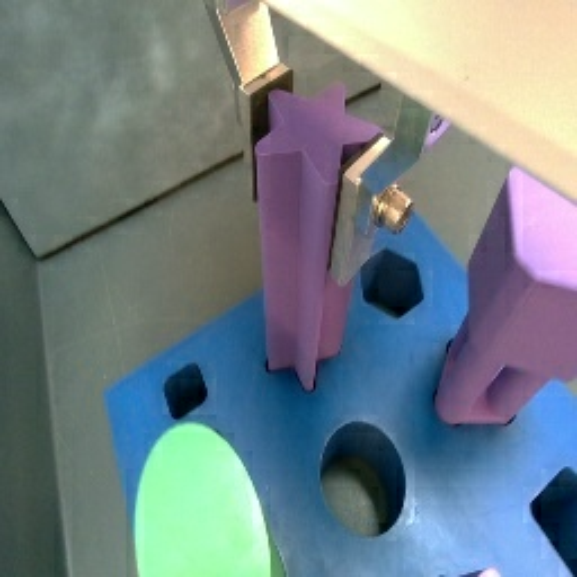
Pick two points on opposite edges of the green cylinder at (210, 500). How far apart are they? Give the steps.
Real size ≈ 3.0 cm
Edge pixels: (136, 500), (258, 500)
Apparent size = 258 − 136 = 122 px
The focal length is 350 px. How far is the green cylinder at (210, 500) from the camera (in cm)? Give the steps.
Depth = focal length × real size ÷ apparent size = 350 × 3.0 ÷ 122 = 8.6 cm
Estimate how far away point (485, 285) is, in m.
0.134
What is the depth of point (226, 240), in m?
0.327
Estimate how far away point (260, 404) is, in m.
0.203
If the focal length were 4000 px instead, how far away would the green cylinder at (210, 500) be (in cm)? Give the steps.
Depth = focal length × real size ÷ apparent size = 4000 × 3.0 ÷ 122 = 98.4 cm
